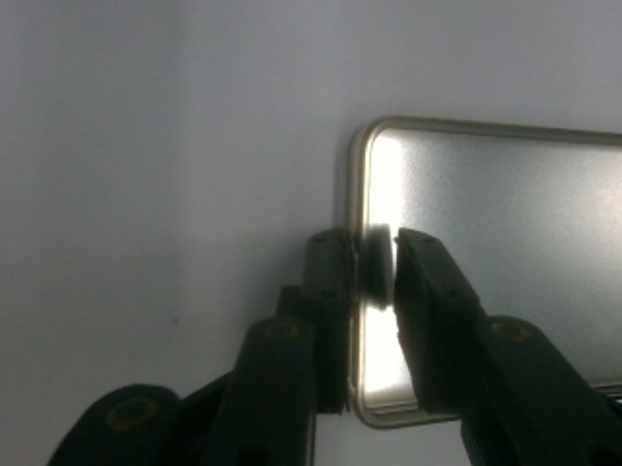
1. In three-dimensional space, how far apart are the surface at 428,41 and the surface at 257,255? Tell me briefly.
It's about 0.071 m.
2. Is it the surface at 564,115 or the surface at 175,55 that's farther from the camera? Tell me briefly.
The surface at 564,115 is the farther one.
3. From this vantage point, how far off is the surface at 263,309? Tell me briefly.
About 0.106 m from the camera.
